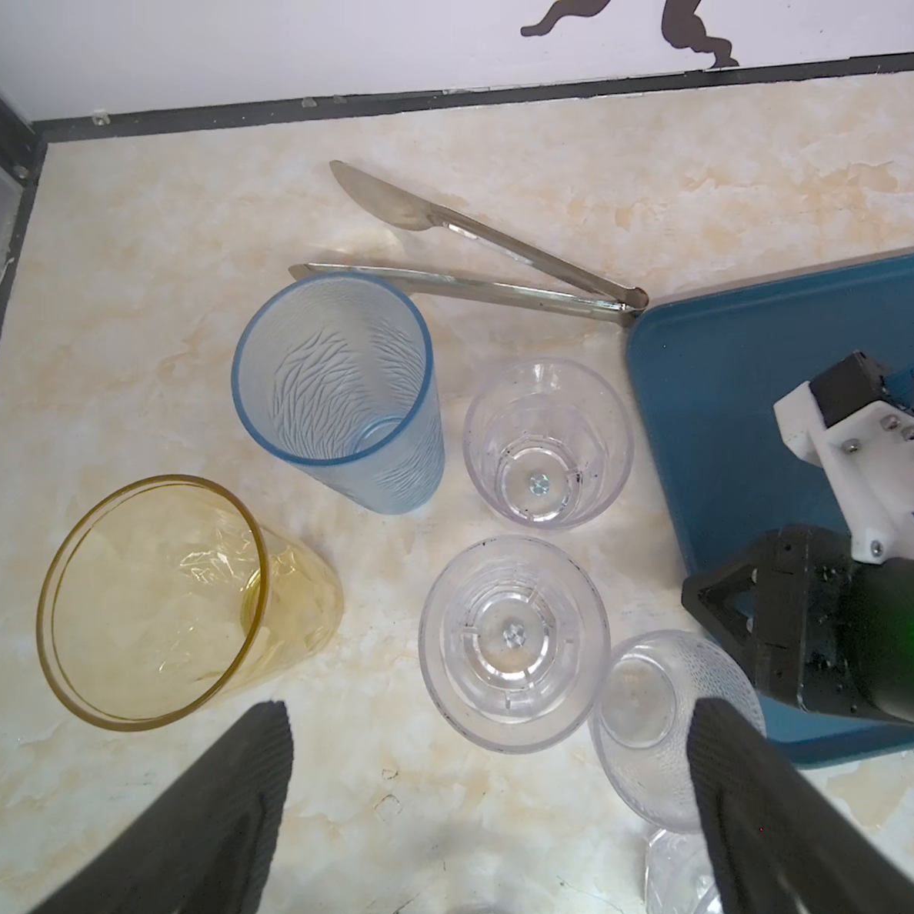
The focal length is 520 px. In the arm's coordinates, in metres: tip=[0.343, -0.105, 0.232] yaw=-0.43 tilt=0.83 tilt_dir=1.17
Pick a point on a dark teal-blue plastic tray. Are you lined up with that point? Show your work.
Dark teal-blue plastic tray: at (724, 351)
Spot straight below the gripper: (495, 678)
Offset right in the picture ≈ 0.159 m
Offset up in the picture ≈ 0.192 m
Picture right, in the arm's axes = (cos(yaw), sin(yaw)) = (cos(-0.43), sin(-0.43)) = (0.909, -0.417)
Picture up, in the arm's axes = (-sin(yaw), cos(yaw)) = (0.417, 0.909)
Move = offset right × picture right + offset up × picture up = 0.159 × (0.909, -0.417) + 0.192 × (0.417, 0.909) = (0.225, 0.108) m
Goal = tip + move = (0.343, -0.105) + (0.225, 0.108) = (0.568, 0.003) m
Distance to move = √(0.225² + 0.108²) = 0.250 m
Lined up (within 0.02 m)? 0.250 ≥ 0.02, so no
